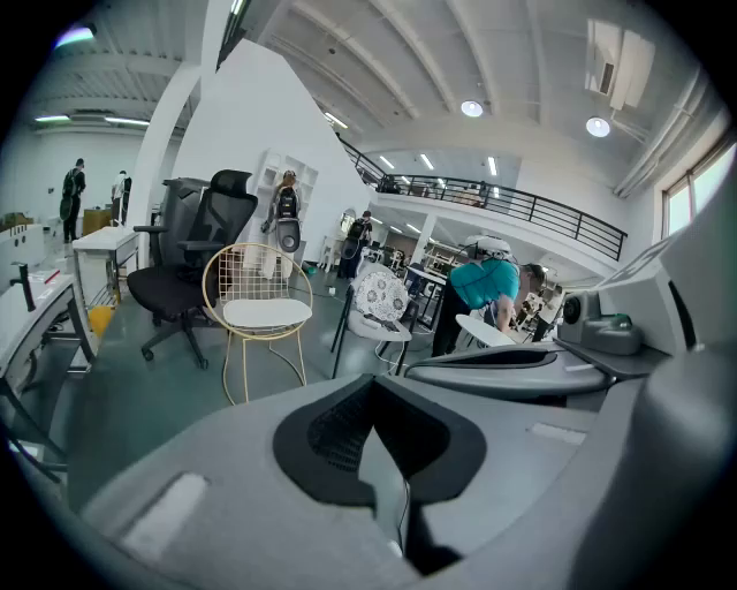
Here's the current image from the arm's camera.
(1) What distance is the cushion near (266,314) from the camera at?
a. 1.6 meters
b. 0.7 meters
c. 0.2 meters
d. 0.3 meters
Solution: b
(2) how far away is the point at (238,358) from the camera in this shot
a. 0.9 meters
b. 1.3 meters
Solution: a
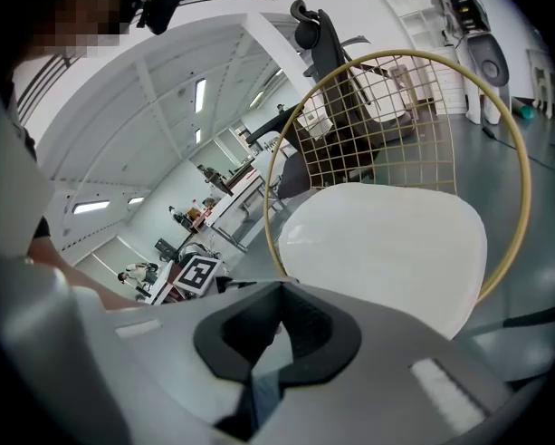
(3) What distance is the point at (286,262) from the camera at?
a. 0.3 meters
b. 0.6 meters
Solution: a
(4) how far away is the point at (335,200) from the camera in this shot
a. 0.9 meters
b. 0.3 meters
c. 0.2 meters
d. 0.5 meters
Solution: b
